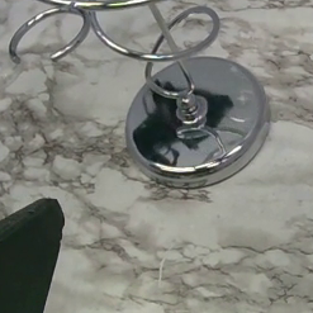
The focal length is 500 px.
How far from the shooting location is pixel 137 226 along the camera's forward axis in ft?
1.55

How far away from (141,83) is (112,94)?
0.04 m

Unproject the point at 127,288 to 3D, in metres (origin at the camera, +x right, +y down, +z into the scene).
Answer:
(-0.024, 0.115, 0.445)

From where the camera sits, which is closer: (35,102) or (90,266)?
(90,266)

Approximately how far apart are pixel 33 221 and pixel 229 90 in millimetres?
377

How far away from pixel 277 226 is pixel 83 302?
183mm

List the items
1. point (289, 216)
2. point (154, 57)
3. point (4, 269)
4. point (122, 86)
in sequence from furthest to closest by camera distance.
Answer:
point (122, 86), point (289, 216), point (154, 57), point (4, 269)

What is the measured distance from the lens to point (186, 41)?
1.868ft

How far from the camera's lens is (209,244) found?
1.436 feet

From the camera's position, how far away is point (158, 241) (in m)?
0.46

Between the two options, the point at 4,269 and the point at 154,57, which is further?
the point at 154,57

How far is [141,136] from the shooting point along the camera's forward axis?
498mm

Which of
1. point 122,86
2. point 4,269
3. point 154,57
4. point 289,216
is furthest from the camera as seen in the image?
point 122,86

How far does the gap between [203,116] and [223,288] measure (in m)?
0.16

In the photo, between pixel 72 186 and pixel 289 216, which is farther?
pixel 72 186

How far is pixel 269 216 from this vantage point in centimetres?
43.0

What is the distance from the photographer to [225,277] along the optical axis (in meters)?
0.42

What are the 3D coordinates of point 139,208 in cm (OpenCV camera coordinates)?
(-1.4, 4.9, 48.1)

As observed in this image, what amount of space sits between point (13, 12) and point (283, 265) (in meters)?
0.51

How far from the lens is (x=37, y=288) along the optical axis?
0.444 feet

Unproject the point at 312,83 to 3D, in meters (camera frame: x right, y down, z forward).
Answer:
(0.156, -0.074, 0.482)

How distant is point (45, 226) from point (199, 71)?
389mm

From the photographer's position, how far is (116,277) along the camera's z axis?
454 millimetres
